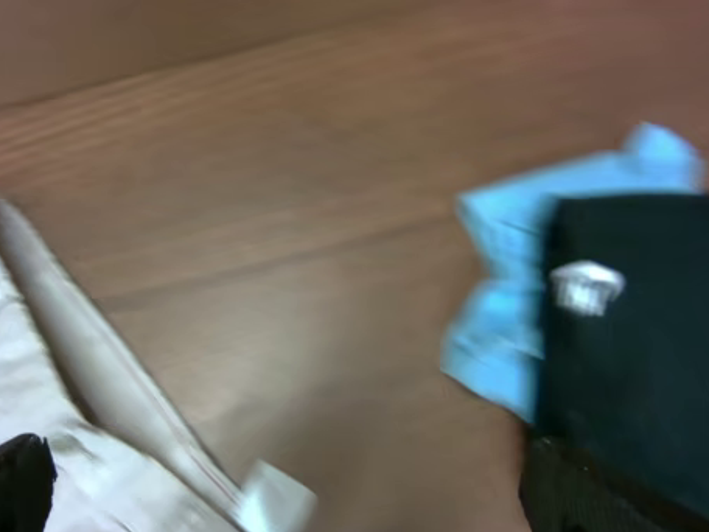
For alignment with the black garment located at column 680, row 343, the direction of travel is right.
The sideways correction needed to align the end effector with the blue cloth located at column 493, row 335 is 12.4 centimeters to the right.
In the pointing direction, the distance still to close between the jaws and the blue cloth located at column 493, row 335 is 19.0 centimeters.
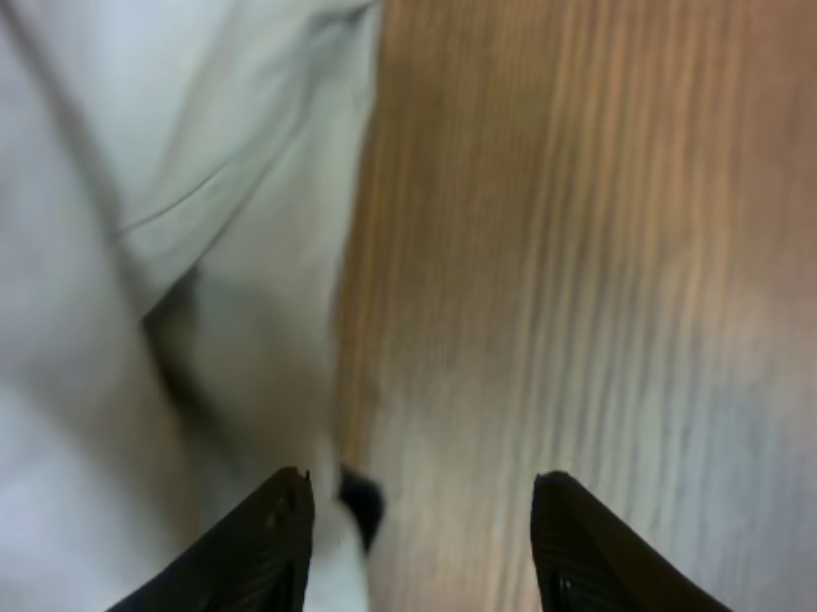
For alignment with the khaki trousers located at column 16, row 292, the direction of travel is left.
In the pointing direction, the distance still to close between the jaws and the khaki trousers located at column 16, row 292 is 10.6 centimeters.
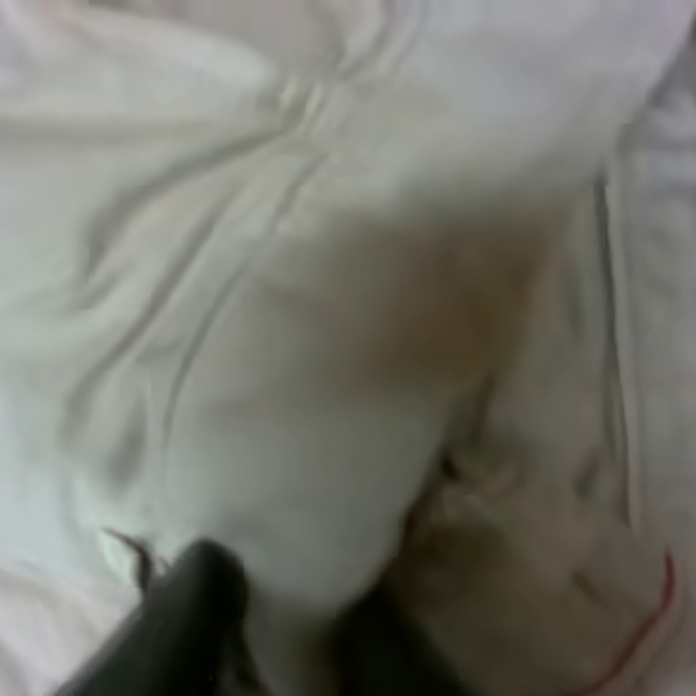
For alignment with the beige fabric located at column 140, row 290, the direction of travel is left.
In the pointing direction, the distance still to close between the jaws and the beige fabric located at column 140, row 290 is 8.7 centimeters.
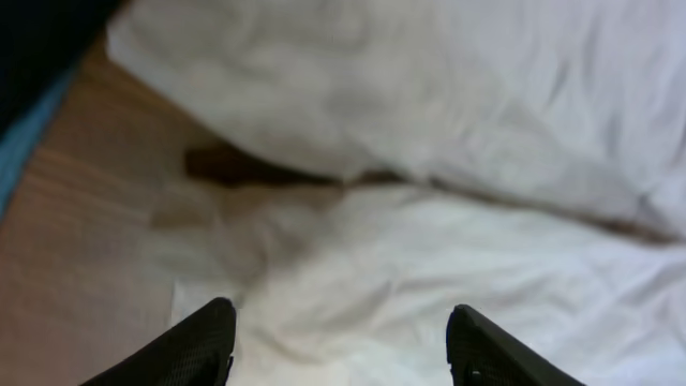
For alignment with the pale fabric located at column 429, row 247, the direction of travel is right.
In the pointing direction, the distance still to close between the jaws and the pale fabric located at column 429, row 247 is 10.2 centimeters.
